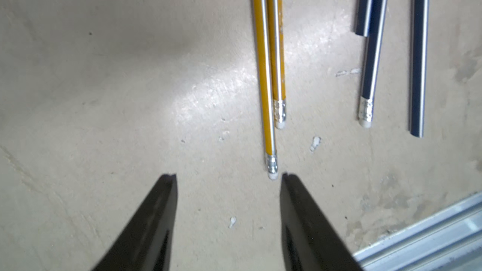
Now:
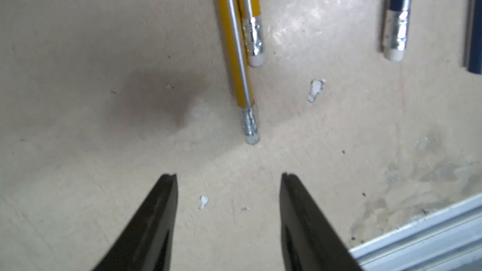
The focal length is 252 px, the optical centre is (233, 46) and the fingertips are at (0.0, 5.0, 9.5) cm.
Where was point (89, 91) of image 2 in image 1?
[168, 140]
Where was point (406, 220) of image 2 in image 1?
[375, 238]
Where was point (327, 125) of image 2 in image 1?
[322, 167]
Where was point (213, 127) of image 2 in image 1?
[246, 167]
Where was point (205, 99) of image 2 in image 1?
[243, 147]
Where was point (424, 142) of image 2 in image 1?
[386, 180]
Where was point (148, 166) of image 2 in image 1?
[197, 194]
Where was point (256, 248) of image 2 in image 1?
[266, 260]
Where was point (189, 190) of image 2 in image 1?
[223, 212]
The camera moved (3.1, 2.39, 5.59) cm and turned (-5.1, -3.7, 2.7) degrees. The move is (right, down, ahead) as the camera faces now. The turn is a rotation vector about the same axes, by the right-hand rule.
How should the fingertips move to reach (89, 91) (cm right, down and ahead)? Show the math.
Match in image 1: (168, 140)
Lens distortion: small
Without the rotation = (168, 140) rotated by (5.1, 3.7, -2.7) degrees = (190, 117)
Parallax in x = 190 - 89 = 101 px
Pixels from centre = 190 - 233 = -43 px
Depth = (focal length * move right - pixels from centre * move ahead) / parallax = (252 * 3.1 - (-43) * 5.59) / 101 = (781.2 - (-240.37)) / 101 = 1021.57 / 101 = 10.1 cm
Right of the camera = (x - centre x) * depth / focal length = (89 - 233) * 10.1 / 252 = -5.8 cm
Down from the camera = (y - centre y) * depth / focal length = (91 - 46) * 10.1 / 252 = 1.8 cm
Offset = (right, down, depth) - fingertips = (-5.8, 1.8, 10.1) - (0.0, 5.0, 9.5) = (-5.8, -3.2, 0.6) cm
Is that point where the fingertips would close? no
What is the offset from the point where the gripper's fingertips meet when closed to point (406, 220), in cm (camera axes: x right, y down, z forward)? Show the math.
Match in image 1: (375, 238)
Lens distortion: small, but non-square pixels can throw off triangulation
Estimated depth ~ 14.4 cm
Right of the camera ~ 9.9 cm
Down from the camera ~ 9.3 cm
Offset = (right, down, depth) - fingertips = (9.9, 9.3, 14.4) - (0.0, 5.0, 9.5) = (9.9, 4.3, 4.9) cm
Is that point where the fingertips would close? no
